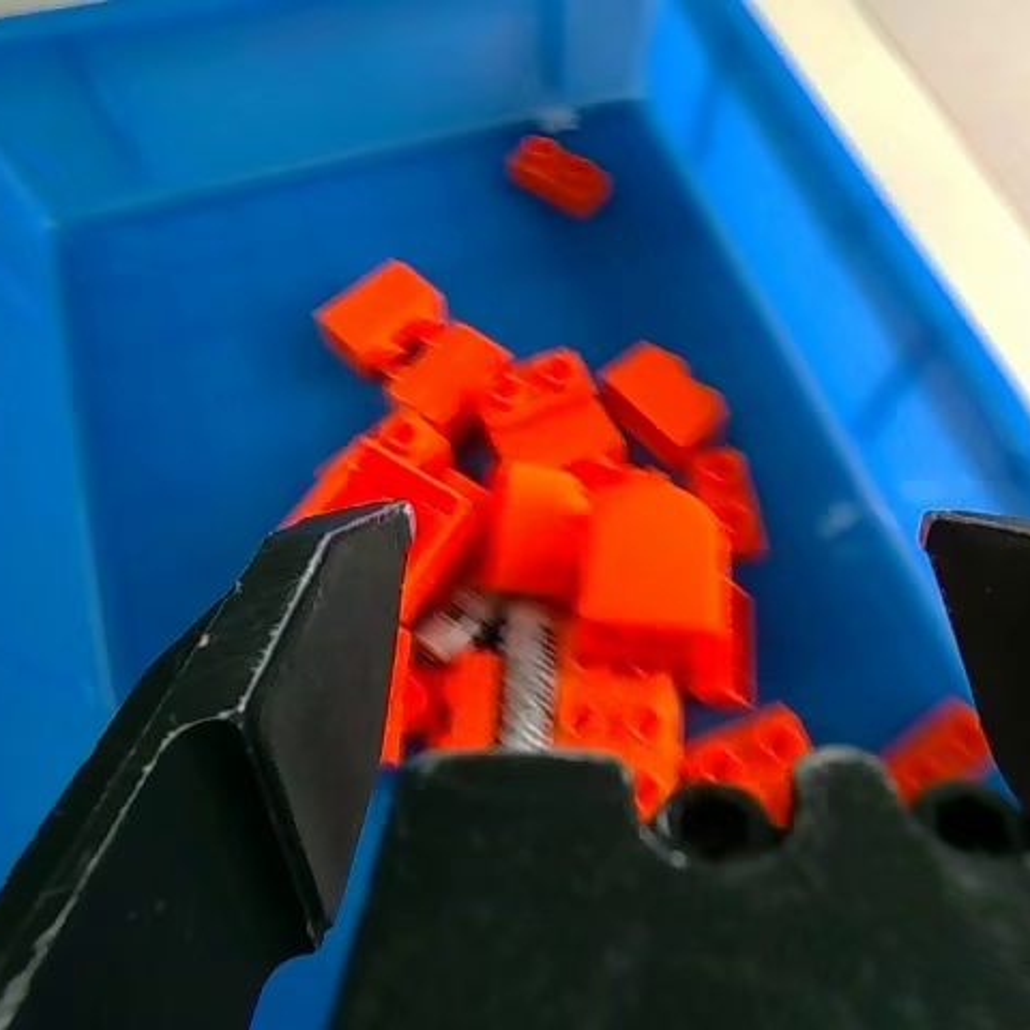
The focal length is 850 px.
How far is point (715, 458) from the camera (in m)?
0.231
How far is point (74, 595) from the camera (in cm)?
20.2
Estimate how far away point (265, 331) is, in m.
0.248
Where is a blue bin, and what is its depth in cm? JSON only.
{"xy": [166, 177], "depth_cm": 25.6}
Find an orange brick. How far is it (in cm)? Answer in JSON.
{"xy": [657, 402], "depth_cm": 23.2}
